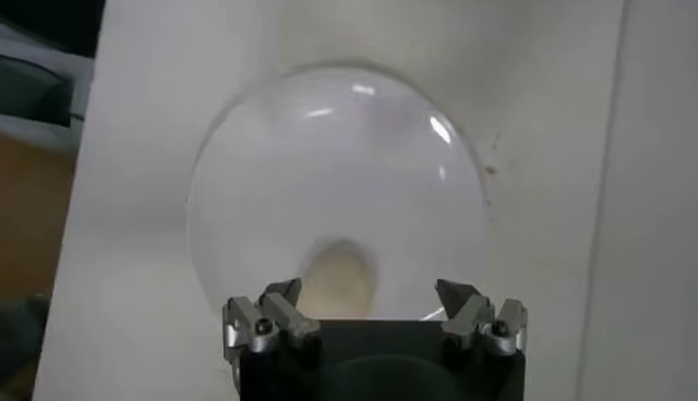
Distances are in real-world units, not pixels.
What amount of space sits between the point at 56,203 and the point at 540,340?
1319 millimetres

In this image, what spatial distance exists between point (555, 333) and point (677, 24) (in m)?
0.41

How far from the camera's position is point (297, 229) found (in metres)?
0.38

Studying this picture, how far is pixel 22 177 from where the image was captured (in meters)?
1.06

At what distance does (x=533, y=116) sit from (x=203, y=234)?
399 mm

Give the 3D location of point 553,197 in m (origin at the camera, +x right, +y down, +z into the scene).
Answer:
(0.241, -0.005, 0.428)

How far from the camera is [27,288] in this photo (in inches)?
42.40

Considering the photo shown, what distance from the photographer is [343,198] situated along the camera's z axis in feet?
1.28

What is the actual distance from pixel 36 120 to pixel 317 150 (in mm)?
816

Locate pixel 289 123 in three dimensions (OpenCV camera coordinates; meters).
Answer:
(-0.067, -0.082, 0.374)

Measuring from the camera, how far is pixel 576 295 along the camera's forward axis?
43.2 cm

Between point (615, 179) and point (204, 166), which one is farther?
point (615, 179)

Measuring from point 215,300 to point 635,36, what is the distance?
58.4 centimetres

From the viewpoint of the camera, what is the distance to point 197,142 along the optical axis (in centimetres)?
37.3

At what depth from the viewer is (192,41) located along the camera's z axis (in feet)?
1.22

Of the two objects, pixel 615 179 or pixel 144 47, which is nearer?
pixel 144 47

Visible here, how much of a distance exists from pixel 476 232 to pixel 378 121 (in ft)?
0.54

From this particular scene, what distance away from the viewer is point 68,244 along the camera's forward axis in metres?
0.35

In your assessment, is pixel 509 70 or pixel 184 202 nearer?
pixel 184 202

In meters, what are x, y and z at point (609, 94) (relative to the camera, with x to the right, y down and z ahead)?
(0.316, -0.133, 0.437)

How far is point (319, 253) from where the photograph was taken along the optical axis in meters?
0.39
